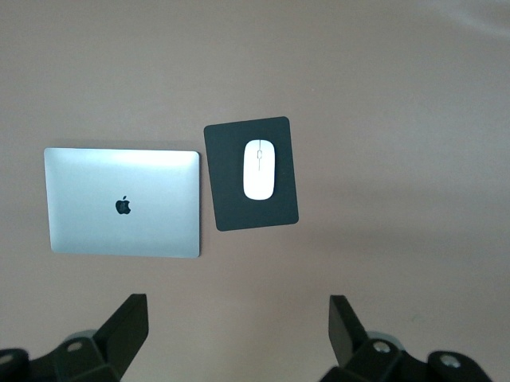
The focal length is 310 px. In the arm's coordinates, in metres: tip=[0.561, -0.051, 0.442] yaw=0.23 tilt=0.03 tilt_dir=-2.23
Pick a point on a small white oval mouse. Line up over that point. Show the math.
Small white oval mouse: at (259, 169)
Where the gripper would land: (257, 202)
Error right in the image ~ 0.006 m
Error up in the image ~ 0.065 m
Image right, in the arm's axes = (cos(yaw), sin(yaw)) = (cos(0.23), sin(0.23)) = (0.974, 0.228)
Image up, in the arm's axes = (-sin(yaw), cos(yaw)) = (-0.228, 0.974)
Move = error right * image right + error up * image up = 0.006 * (0.974, 0.228) + 0.065 * (-0.228, 0.974) = (-0.009, 0.065) m
Target = tip + move = (0.561, -0.051) + (-0.009, 0.065) = (0.552, 0.014) m
Length of the move = sqrt((-0.009)**2 + 0.065**2) = 0.066 m
Lined up before moving (within 0.02 m)? 0.066 >= 0.02, so no
